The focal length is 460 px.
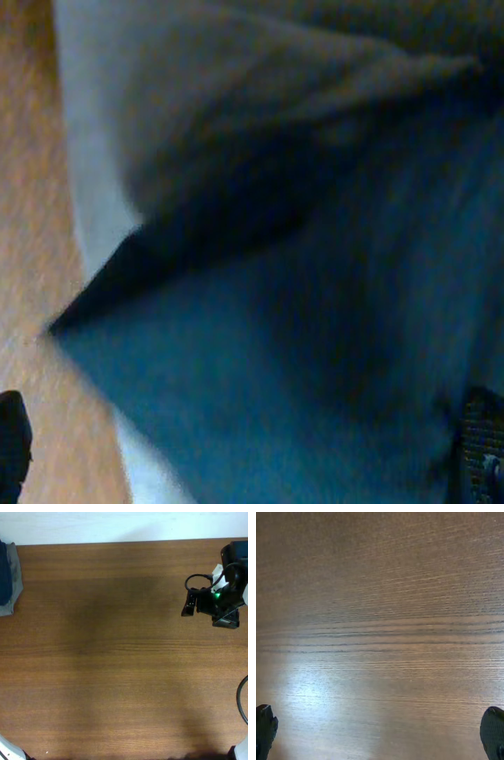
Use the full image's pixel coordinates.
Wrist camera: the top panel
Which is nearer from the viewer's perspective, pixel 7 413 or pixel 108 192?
pixel 7 413

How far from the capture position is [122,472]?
203mm

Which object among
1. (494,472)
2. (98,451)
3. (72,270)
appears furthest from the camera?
(98,451)

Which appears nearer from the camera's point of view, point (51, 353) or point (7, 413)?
point (7, 413)

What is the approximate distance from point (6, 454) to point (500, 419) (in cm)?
9.3

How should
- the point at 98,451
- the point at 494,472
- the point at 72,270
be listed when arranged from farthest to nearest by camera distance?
the point at 98,451, the point at 72,270, the point at 494,472

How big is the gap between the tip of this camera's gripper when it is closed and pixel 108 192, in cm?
8.2

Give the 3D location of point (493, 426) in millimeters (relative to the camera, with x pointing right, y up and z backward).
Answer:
(44, -32, -83)

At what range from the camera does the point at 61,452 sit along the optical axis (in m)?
0.178

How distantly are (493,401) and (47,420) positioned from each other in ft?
0.497

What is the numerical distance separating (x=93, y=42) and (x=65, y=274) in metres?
0.072

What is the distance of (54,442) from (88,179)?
0.347 ft

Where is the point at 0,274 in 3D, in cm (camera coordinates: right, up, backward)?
(-7.7, -0.7, -13.7)

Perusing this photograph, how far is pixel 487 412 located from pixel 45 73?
13.2cm

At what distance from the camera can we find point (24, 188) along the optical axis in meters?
0.131

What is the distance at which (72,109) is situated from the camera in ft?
0.419

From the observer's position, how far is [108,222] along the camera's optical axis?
0.475 ft

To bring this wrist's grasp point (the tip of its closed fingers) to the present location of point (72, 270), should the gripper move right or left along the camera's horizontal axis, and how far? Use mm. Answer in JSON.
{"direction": "left", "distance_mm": 58}

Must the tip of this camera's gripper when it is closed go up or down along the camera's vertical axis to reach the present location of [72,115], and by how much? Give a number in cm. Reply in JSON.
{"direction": "up", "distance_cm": 7.3}

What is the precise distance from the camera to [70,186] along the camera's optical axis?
138mm

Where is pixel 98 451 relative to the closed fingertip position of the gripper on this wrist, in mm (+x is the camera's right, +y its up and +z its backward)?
(-63, -50, -94)

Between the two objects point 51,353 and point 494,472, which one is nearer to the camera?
point 494,472

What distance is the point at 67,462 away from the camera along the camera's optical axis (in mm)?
182

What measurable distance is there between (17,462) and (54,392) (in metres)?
0.079

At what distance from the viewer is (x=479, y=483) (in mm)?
89

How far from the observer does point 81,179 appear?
5.42 inches

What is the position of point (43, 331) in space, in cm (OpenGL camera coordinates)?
(-7.1, -2.7, -15.3)
